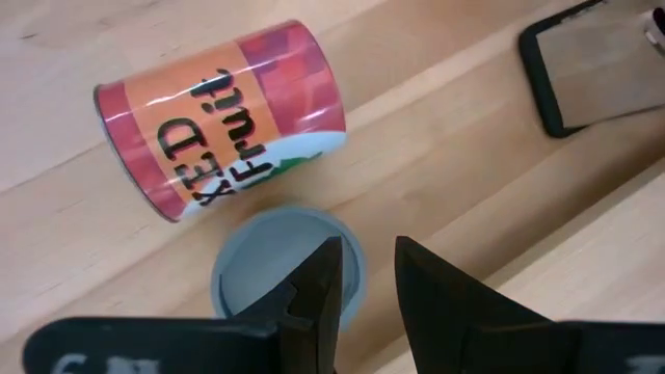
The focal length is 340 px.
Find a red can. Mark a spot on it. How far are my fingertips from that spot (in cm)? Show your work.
Where the fingertips would meet: at (366, 249), depth ≈ 11.0 cm
Red can: at (223, 117), depth ≈ 12.3 cm
Forward = object depth - fingertip depth = 12.3 - 11.0 = 1.3 cm
Right of the fingertips ≈ -5.1 cm
Down from the fingertips ≈ -4.6 cm
Straight-line distance = √(forward² + right² + down²) = √(1.3² + (-5.1)² + (-4.6)²) = 7.0 cm
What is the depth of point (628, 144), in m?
0.252
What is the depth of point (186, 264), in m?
0.184
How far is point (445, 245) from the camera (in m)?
0.222
